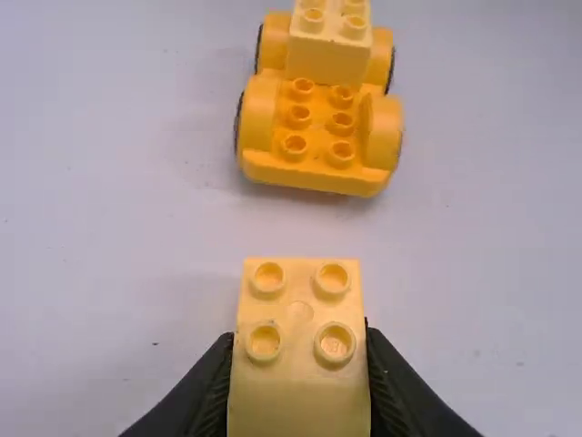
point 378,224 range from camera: 14.0 cm.
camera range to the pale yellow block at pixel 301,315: 9.1 cm.
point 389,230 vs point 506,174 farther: Point 506,174.
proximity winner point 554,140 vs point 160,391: Point 160,391.
